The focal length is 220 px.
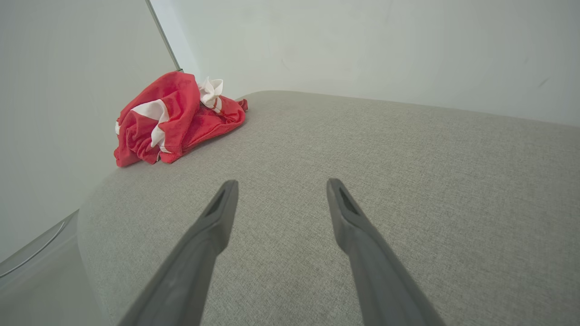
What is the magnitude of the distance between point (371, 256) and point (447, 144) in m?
0.235

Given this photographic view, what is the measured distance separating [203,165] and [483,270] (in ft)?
1.074

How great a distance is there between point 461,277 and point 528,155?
0.162 metres

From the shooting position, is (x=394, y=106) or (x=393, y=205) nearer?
(x=393, y=205)

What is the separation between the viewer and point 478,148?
22.6cm

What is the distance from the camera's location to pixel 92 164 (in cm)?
84.3

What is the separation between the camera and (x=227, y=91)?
0.977 metres

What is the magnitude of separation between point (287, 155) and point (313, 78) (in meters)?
0.449

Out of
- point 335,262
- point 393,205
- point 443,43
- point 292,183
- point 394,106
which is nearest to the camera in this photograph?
point 335,262

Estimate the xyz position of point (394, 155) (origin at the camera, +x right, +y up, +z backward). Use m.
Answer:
(0.115, 0.027, -0.241)

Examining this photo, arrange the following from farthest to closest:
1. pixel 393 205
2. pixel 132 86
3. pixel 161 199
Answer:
pixel 132 86, pixel 161 199, pixel 393 205

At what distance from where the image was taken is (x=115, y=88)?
2.727 feet

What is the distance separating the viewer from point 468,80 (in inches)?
16.06

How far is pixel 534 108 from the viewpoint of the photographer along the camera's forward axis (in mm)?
365

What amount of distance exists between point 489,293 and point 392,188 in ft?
0.337

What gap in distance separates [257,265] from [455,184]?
7.51 inches

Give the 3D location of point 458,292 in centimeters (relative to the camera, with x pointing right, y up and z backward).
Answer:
(10.8, -7.2, -13.6)

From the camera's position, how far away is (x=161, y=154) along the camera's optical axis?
370 millimetres

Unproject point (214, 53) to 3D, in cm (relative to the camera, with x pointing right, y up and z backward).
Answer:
(-31.0, 51.9, -88.7)

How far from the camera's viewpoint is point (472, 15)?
0.352m

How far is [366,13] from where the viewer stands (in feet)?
1.508

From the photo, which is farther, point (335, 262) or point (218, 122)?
point (218, 122)

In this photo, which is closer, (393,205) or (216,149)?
(393,205)
